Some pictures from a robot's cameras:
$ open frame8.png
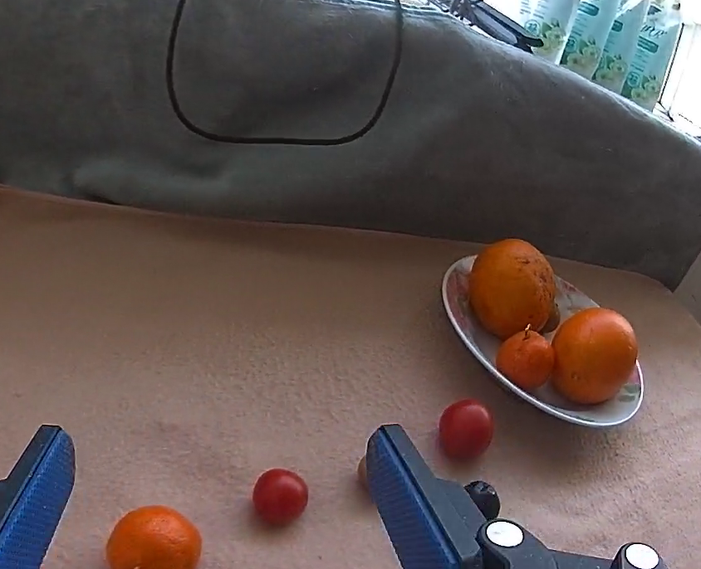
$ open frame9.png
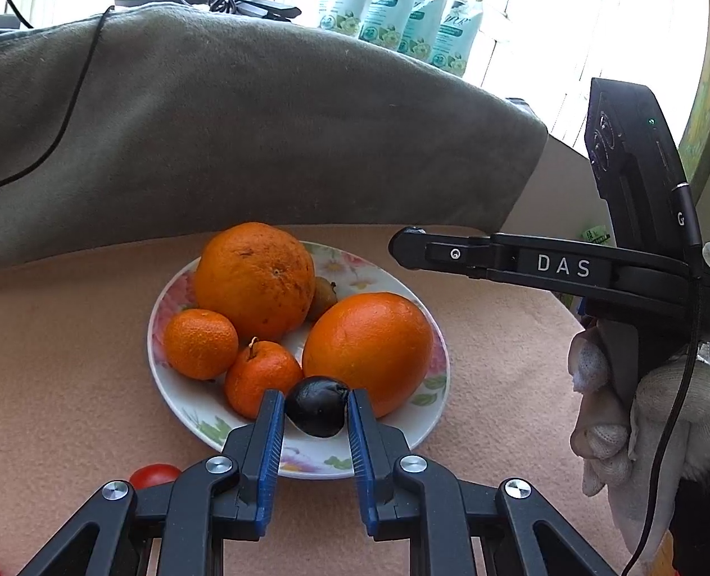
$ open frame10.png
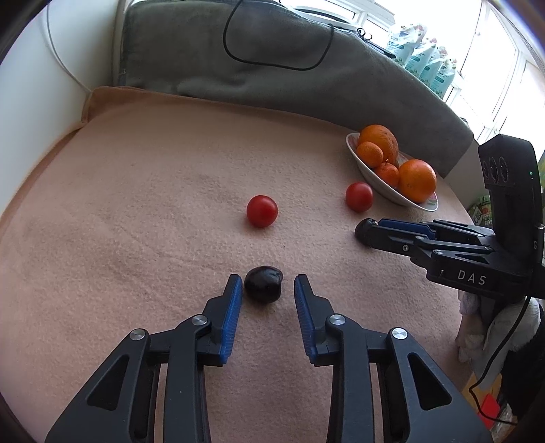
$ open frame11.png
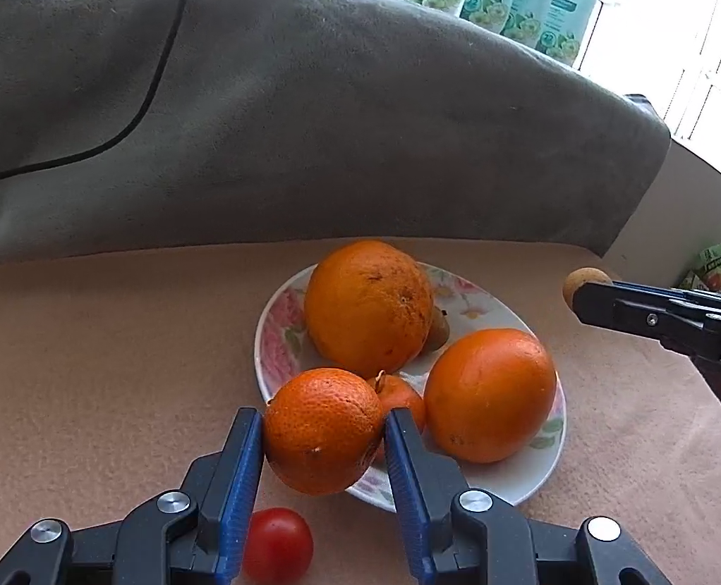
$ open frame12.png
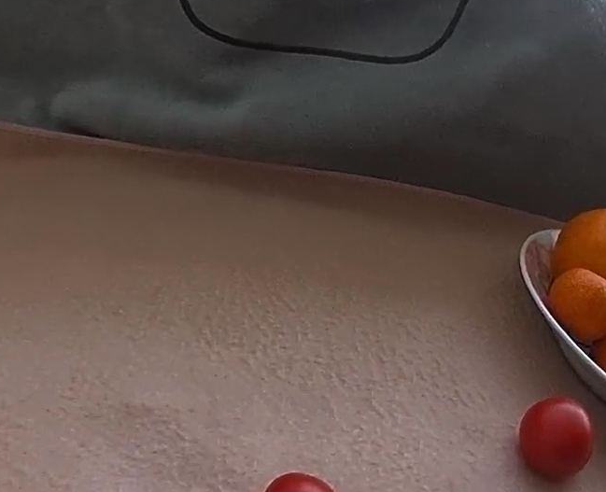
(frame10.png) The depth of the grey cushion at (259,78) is 10.5 inches.
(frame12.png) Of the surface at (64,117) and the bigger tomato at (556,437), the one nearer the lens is the bigger tomato at (556,437).
